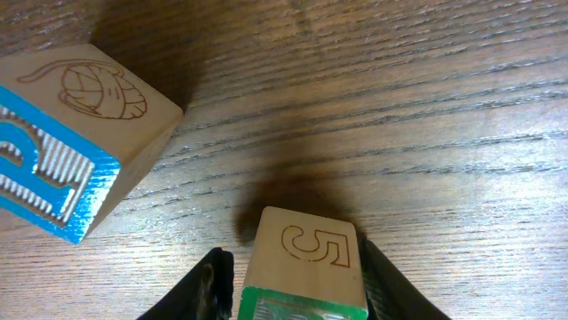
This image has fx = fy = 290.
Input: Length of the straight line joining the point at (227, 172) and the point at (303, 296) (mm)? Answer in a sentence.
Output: In the real scene, the point at (227, 172) and the point at (303, 296) are separated by 43 mm, point to point.
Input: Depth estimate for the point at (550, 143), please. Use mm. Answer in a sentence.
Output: The distance between the lens and the point at (550, 143) is 75 mm.
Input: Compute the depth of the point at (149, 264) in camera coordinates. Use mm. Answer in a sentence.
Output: Along the camera's viewing axis, the point at (149, 264) is 114 mm out.
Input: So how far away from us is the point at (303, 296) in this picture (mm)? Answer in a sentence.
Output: Measured from the camera, the point at (303, 296) is 67 mm away.
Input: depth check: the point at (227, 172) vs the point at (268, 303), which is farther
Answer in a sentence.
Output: Of the point at (227, 172) and the point at (268, 303), the one with the larger depth is the point at (227, 172).
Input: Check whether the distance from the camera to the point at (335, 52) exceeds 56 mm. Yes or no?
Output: Yes
